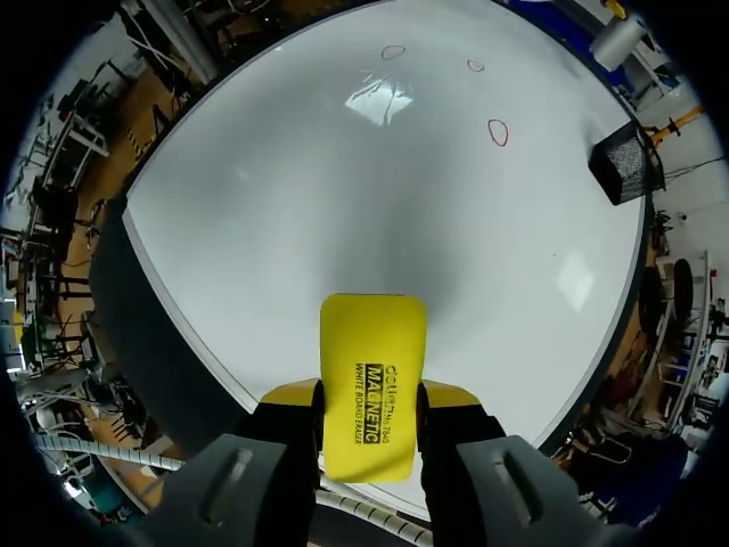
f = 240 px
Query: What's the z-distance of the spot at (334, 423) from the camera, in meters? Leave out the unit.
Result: 0.096
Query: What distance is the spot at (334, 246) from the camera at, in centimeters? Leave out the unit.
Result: 17.9
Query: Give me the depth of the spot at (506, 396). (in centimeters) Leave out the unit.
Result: 17.3
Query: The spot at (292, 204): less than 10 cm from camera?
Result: no
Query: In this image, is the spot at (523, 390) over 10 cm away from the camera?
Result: yes
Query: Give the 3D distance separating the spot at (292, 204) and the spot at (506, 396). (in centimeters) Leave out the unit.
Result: 24.9
